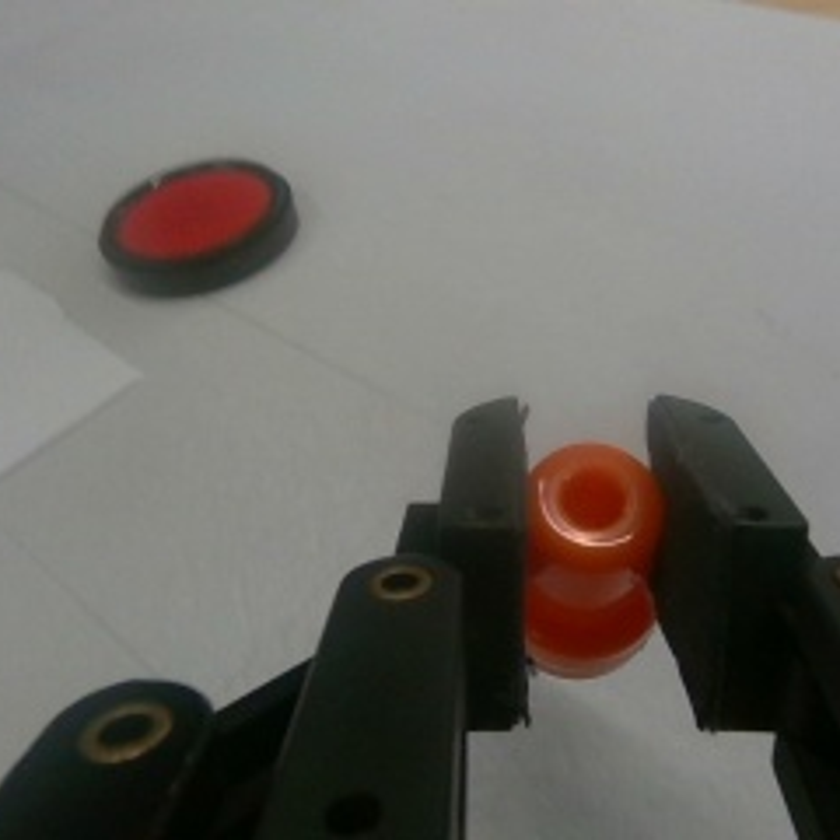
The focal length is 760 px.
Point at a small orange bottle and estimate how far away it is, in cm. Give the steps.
Location: (596, 509)
Edge pixels: (591, 674), (598, 446)
Size in the image = √((598 − 591)² + (674 − 446)²) = 228 px
True size ≈ 2.9 cm
Depth = focal length × true size ÷ size in the image = 760 × 2.9 ÷ 228 = 9.7 cm
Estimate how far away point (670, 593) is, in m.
0.090
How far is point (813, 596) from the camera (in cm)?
6.9
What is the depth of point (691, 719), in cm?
15.3
